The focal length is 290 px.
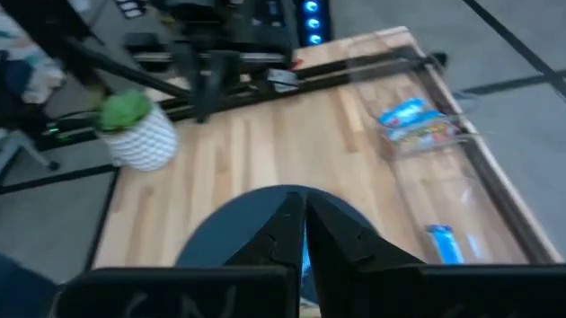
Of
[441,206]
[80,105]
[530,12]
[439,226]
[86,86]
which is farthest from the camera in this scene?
[80,105]

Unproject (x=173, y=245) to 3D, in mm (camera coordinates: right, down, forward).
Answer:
(-203, 161, 542)

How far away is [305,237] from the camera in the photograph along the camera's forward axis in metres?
0.096

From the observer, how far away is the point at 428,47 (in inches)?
78.29

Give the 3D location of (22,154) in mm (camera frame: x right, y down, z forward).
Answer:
(-1949, -36, 2154)

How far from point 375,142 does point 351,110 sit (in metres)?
0.106

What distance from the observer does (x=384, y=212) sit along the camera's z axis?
502mm

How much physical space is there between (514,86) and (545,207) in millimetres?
771

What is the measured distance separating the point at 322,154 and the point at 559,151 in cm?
145.1

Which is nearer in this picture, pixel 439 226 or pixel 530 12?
pixel 439 226

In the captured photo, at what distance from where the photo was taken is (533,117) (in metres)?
1.511

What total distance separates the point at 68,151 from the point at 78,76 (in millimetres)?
1853

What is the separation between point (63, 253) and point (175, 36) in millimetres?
1779

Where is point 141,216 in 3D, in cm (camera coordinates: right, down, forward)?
(-28.9, 11.8, 59.5)

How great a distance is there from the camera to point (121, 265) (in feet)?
1.767

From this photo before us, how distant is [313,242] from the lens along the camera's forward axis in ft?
0.297

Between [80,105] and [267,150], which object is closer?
[267,150]

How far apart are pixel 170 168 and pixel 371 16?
2.254m

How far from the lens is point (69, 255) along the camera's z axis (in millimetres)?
1555

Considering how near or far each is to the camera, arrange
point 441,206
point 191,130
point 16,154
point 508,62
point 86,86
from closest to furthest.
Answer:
point 441,206
point 86,86
point 191,130
point 508,62
point 16,154

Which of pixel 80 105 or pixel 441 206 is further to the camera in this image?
pixel 80 105

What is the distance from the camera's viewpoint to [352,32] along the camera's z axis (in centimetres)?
224.5

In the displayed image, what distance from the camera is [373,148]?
1.915 feet
